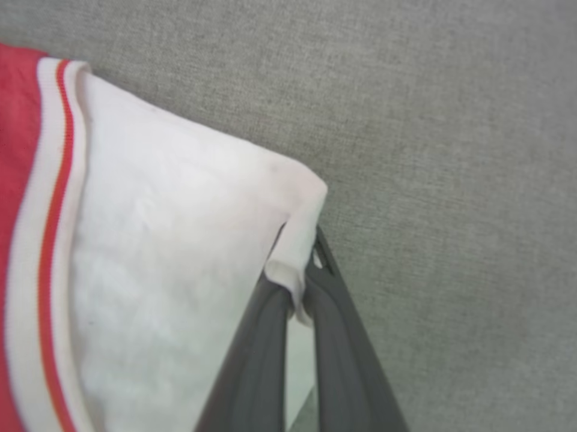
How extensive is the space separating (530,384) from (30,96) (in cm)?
27.1

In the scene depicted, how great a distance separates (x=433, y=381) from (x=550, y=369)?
0.247 ft

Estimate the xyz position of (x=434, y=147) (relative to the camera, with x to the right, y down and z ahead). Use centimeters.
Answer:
(6.9, -3.3, 13.6)

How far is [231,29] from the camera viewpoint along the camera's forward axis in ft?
0.398

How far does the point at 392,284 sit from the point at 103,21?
164 millimetres

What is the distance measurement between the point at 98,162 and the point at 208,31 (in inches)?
2.73

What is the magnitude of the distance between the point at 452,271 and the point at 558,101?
0.115 meters

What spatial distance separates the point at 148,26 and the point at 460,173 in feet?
0.501

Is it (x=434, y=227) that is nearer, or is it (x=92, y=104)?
(x=92, y=104)

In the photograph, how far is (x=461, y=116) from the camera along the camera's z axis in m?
0.139

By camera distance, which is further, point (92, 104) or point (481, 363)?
point (481, 363)

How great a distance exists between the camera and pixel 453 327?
0.458ft

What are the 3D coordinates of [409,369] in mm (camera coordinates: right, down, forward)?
(57, 73, 137)

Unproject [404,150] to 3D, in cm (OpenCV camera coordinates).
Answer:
(5.4, -3.0, 13.3)

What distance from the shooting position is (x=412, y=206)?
13.4cm

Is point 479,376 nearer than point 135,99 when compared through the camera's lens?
No

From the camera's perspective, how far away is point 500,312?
0.474 feet

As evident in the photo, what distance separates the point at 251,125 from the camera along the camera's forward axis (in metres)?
0.122

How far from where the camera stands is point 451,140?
13.8 cm

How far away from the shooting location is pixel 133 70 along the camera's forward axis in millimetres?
115

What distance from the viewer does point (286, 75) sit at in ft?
0.409
